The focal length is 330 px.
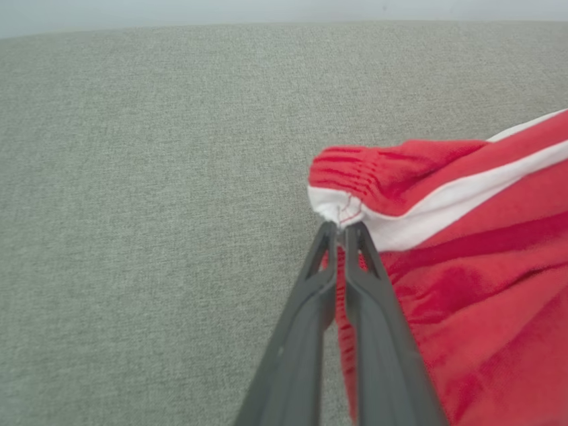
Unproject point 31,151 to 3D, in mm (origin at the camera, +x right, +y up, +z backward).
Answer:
(-146, 36, -206)

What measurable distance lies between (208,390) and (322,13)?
0.44 m

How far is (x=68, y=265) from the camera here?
17.1 centimetres

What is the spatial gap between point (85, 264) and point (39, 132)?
0.10m

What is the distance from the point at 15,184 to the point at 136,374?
0.424 feet

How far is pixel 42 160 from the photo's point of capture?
20.2 centimetres

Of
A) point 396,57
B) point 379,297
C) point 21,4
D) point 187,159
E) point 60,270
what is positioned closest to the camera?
point 379,297

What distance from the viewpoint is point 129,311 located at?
0.521ft

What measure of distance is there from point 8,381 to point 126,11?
406mm

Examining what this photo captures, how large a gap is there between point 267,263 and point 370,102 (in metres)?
0.13

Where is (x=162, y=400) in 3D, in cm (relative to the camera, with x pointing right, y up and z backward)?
(-4.9, -7.6, -14.2)

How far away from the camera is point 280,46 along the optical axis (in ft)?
0.82

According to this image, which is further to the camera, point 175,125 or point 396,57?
point 396,57

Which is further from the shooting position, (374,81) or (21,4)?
(21,4)

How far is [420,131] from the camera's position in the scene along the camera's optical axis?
196 mm

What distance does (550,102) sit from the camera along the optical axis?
20.7 cm

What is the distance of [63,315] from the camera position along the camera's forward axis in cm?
16.1

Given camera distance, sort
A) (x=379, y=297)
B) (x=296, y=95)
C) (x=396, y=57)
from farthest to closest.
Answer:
(x=396, y=57) > (x=296, y=95) > (x=379, y=297)

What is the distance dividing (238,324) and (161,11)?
0.41m

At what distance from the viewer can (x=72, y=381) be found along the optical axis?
149mm

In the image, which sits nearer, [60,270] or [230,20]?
[60,270]

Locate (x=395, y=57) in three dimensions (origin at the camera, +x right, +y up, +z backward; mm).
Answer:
(86, 123, -241)

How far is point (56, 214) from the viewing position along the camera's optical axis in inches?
7.27
